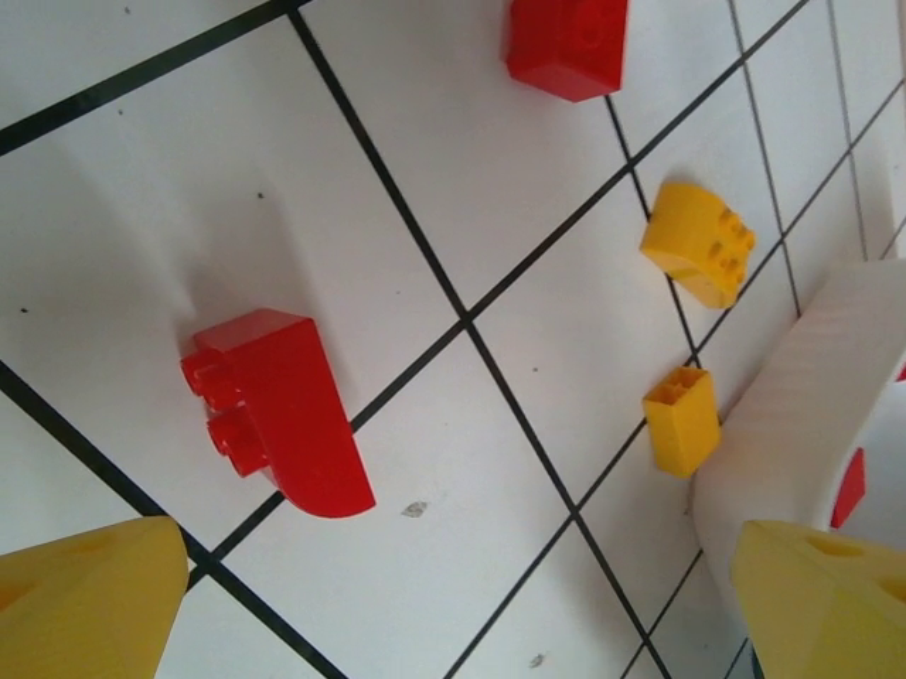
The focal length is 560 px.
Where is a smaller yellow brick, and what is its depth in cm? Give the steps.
Location: (681, 406)
Edge pixels: (673, 369), (691, 473)
Apparent size = √((691 - 673)² + (473 - 369)²) = 106 px
Real size ≈ 4.6 cm
Depth = focal length × real size / apparent size = 560 × 4.6 / 106 = 24.3 cm
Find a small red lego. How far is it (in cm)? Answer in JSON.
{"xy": [851, 494], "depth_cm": 31.4}
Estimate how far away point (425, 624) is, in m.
0.19
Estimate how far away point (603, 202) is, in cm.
21.4
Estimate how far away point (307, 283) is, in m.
0.15
